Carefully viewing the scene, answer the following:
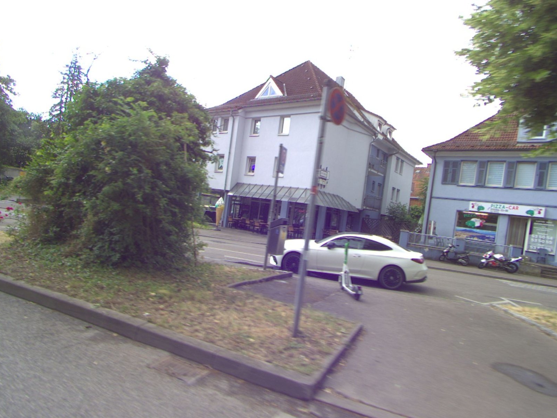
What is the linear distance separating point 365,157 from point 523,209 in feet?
34.9

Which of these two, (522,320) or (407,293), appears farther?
(407,293)

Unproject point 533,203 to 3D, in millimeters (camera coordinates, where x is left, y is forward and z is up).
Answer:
(-15630, 21158, 313)

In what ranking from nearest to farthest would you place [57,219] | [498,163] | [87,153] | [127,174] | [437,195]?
[127,174]
[87,153]
[57,219]
[498,163]
[437,195]

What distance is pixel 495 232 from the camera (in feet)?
73.1

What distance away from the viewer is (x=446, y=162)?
79.8ft

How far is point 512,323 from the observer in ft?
22.0

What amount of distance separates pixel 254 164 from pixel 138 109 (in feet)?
67.1

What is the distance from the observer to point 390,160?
106 ft

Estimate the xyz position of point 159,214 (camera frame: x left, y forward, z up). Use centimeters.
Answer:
(208, 600, -9)

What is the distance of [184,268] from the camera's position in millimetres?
7002

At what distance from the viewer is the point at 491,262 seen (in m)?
18.4

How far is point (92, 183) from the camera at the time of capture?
19.3ft

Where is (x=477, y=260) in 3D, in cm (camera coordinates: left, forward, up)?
(-1127, 1950, -281)

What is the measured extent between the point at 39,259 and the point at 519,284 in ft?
59.3

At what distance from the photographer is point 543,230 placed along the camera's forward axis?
825 inches

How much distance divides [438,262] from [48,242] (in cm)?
1878

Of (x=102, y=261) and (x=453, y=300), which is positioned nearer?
(x=102, y=261)

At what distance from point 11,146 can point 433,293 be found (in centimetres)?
4818

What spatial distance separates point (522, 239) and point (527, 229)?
5.14 m

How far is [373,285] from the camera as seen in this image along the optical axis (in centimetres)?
1033

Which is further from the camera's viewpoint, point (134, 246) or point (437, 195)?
point (437, 195)

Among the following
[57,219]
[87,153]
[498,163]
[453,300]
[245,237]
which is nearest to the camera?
[87,153]
